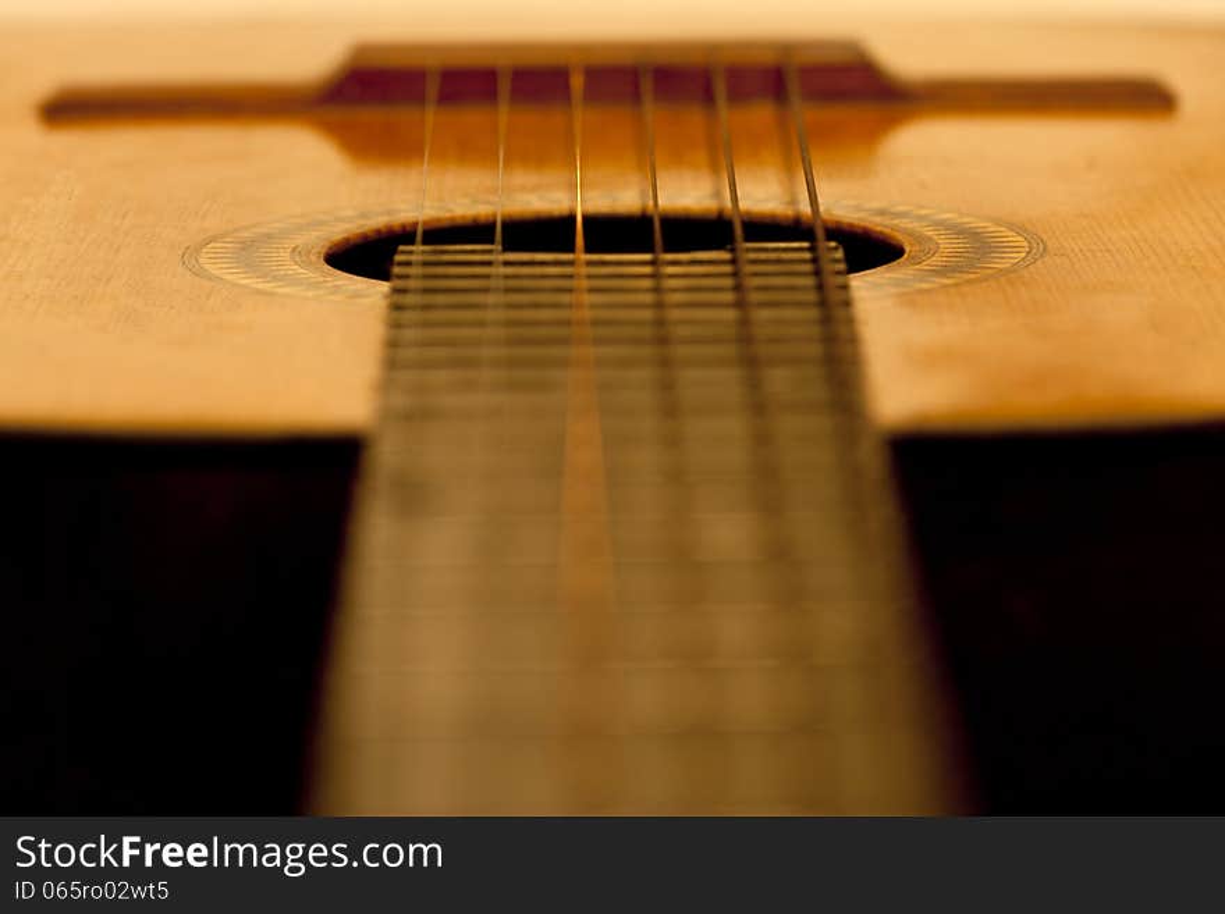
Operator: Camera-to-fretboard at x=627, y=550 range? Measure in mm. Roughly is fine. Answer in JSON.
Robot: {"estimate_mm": 282}
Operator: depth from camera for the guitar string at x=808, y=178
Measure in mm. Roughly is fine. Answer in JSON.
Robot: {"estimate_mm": 384}
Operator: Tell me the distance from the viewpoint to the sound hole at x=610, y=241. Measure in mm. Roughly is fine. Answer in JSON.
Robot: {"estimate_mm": 391}
